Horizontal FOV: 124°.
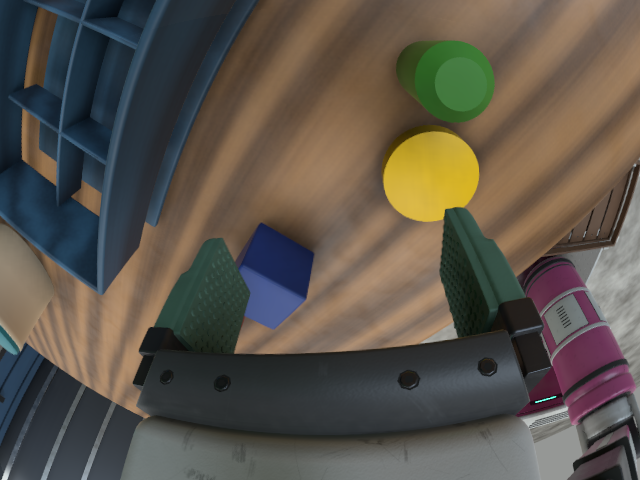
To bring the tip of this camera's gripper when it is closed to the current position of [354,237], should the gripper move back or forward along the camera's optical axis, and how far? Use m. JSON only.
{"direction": "forward", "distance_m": 0.069}

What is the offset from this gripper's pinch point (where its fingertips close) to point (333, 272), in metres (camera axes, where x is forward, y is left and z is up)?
(0.091, -0.003, -0.017)

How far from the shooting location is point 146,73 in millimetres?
74

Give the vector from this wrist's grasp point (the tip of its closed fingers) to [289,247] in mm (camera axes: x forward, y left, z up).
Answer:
(67, 27, 2)

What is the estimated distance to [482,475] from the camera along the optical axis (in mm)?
35

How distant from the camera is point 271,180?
0.180 m

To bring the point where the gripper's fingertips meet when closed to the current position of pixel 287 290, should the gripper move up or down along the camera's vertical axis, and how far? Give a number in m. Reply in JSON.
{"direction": "down", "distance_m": 0.022}

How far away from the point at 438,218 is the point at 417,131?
0.179 feet

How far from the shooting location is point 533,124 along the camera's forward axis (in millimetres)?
135

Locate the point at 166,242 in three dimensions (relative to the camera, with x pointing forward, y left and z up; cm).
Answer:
(22.2, 12.6, -0.2)

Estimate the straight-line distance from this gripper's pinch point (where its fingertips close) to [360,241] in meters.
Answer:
0.074

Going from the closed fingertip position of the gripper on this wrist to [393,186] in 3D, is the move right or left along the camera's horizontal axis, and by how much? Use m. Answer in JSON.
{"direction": "right", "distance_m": 0.034}

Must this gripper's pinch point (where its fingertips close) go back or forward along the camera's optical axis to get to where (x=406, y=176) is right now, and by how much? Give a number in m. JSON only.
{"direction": "forward", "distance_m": 0.021}

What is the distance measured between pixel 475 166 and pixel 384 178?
53mm

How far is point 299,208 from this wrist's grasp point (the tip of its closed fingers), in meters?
0.068

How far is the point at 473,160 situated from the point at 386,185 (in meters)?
0.051

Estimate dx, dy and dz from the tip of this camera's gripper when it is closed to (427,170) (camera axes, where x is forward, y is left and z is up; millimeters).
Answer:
(16, -50, 44)

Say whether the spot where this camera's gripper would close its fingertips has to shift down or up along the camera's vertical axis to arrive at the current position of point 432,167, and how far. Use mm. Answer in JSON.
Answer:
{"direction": "up", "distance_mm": 46}

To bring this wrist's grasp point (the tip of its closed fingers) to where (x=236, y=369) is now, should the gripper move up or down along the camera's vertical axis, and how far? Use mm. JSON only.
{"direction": "down", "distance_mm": 24}

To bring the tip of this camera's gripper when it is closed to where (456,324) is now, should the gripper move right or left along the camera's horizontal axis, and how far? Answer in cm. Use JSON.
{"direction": "right", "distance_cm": 4.7}
